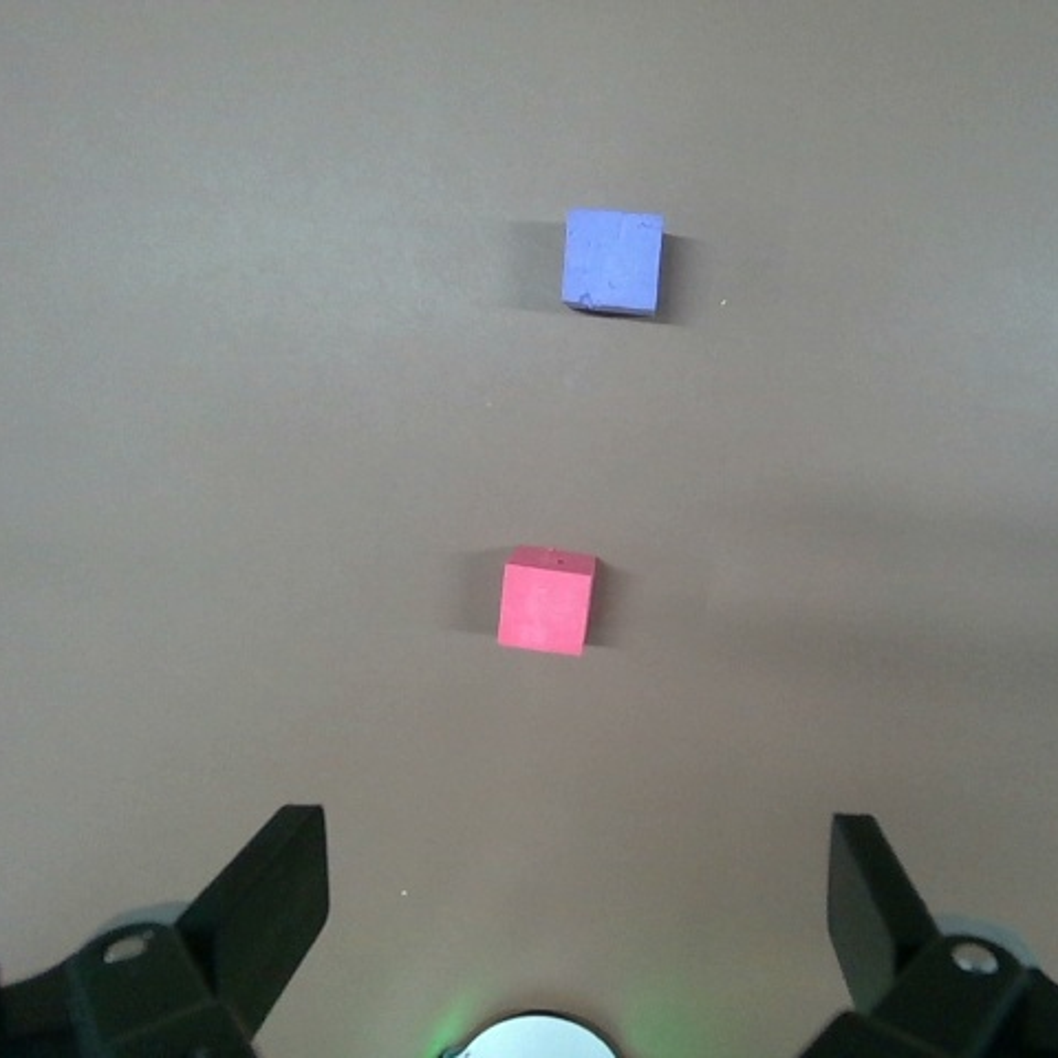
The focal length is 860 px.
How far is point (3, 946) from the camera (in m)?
0.709
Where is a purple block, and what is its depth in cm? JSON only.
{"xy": [613, 265], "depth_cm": 54.8}
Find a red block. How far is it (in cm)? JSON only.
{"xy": [547, 602], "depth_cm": 59.3}
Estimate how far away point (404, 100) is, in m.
0.585
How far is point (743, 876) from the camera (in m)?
0.696
